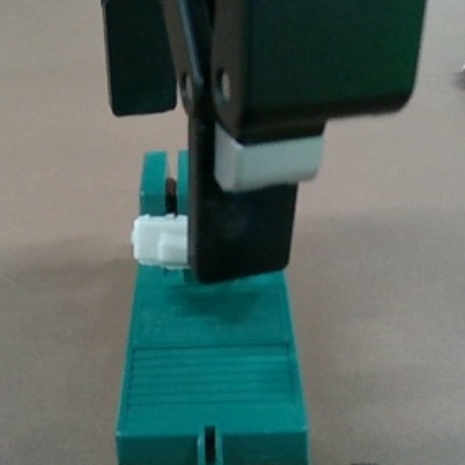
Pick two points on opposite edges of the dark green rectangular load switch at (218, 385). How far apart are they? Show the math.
Actual size ≈ 4.2 cm
Edge pixels: (122, 385), (301, 385)
Size in pixels = 301 − 122 = 179 px
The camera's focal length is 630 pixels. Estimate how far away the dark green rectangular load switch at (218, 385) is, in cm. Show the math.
Depth = focal length × actual size / size in pixels = 630 × 4.2 / 179 = 14.8 cm
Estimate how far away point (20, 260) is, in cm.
24.2
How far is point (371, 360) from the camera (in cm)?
19.1
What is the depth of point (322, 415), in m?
0.175
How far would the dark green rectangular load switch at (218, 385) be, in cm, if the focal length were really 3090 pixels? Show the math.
Depth = focal length × actual size / size in pixels = 3090 × 4.2 / 179 = 72.5 cm
